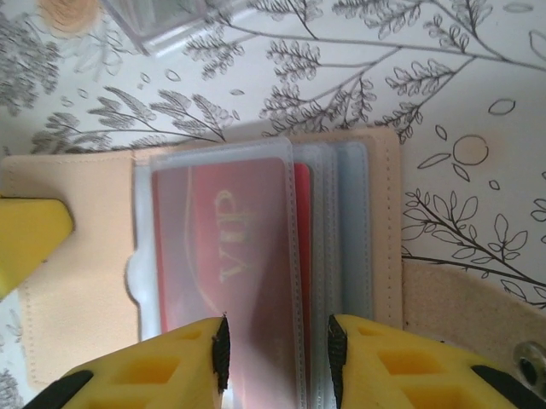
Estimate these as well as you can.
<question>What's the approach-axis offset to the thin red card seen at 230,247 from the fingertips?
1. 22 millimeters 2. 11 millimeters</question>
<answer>1.</answer>
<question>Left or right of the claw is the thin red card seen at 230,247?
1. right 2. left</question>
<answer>2.</answer>
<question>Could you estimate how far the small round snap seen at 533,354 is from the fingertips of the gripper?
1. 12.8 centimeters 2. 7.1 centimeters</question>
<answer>2.</answer>
